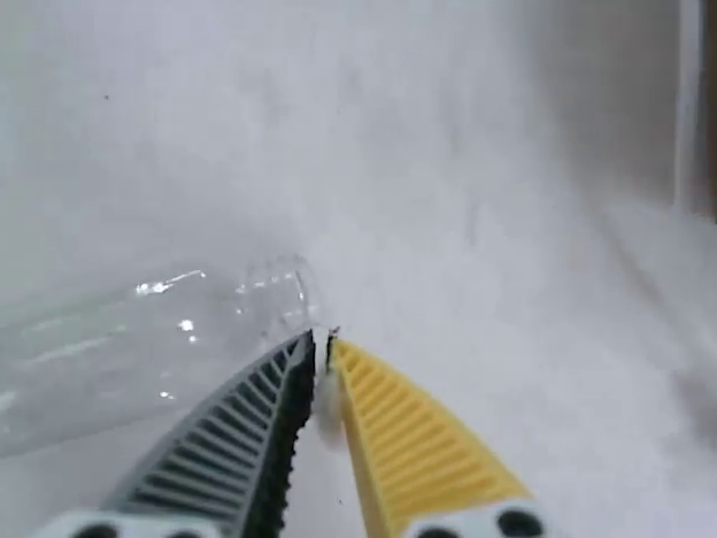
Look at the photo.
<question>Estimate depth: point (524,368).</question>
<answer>The depth is 15 centimetres.</answer>
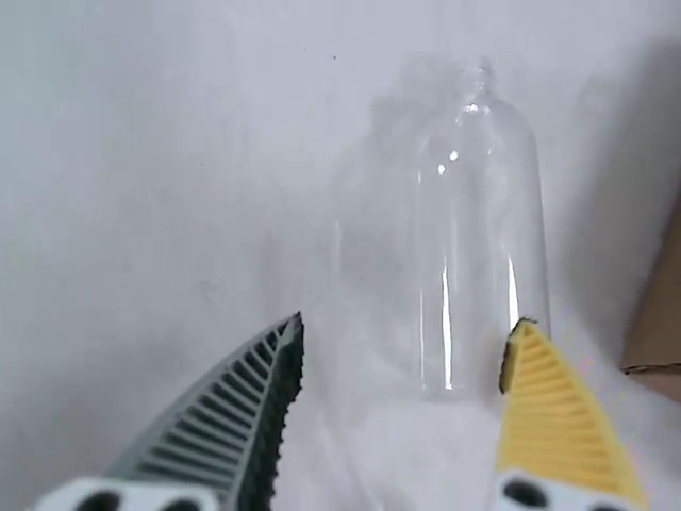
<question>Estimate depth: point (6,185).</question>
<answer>The depth is 17 centimetres.</answer>
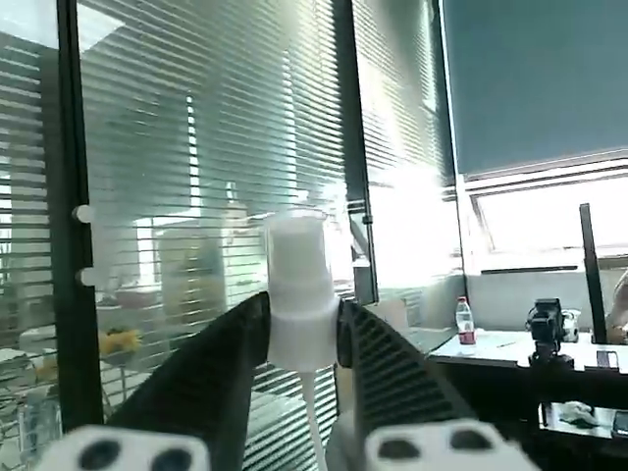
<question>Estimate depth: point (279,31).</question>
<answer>The depth is 104 centimetres.</answer>
